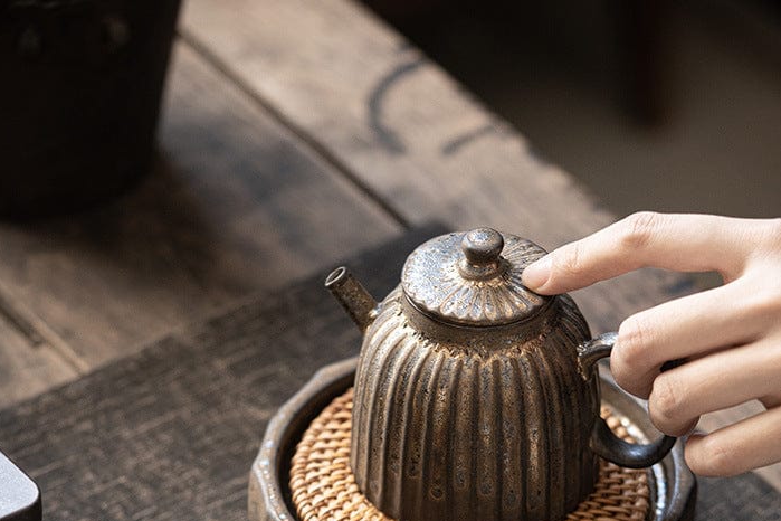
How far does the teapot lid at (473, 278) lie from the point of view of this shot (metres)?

0.830

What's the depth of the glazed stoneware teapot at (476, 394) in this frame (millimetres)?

829

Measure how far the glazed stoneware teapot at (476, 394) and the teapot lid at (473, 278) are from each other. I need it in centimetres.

4.1

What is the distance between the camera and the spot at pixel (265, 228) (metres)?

1.101

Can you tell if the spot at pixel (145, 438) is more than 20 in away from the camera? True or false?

true

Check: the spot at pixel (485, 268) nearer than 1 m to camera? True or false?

true

